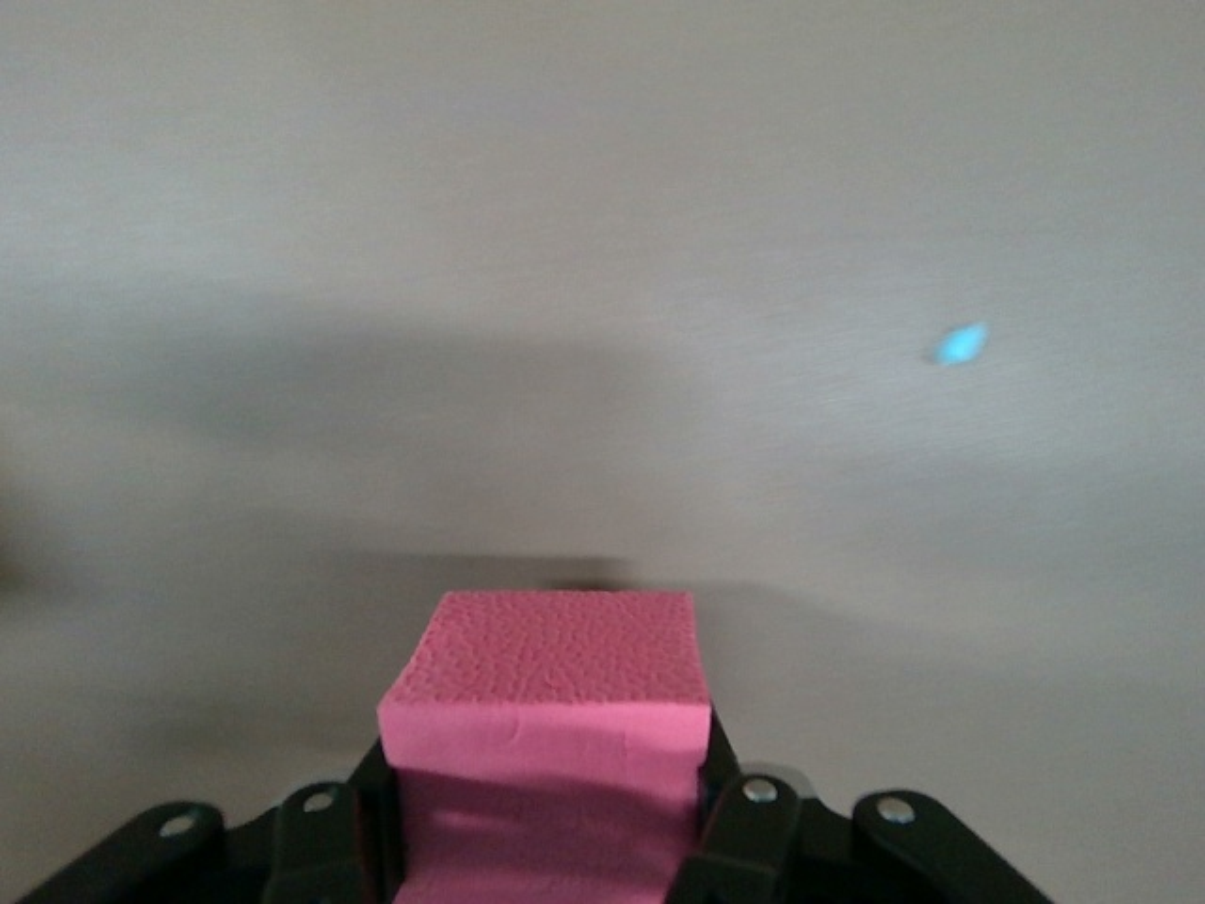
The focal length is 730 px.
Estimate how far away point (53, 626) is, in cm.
21.7
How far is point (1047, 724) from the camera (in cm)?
21.8
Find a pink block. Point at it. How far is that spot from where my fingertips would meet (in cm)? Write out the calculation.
Where the fingertips would meet: pixel (559, 720), depth ≈ 16.4 cm
Pink block: pixel (546, 716), depth ≈ 12.1 cm
Ahead = object depth - fingertip depth = 12.1 - 16.4 = -4.3 cm
Right of the fingertips ≈ 0.1 cm
Down from the fingertips ≈ -1.6 cm
Total distance = sqrt(ahead^2 + right^2 + down^2) = sqrt((-4.3)^2 + 0.1^2 + (-1.6)^2) = 4.6 cm
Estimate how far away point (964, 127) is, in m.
0.20
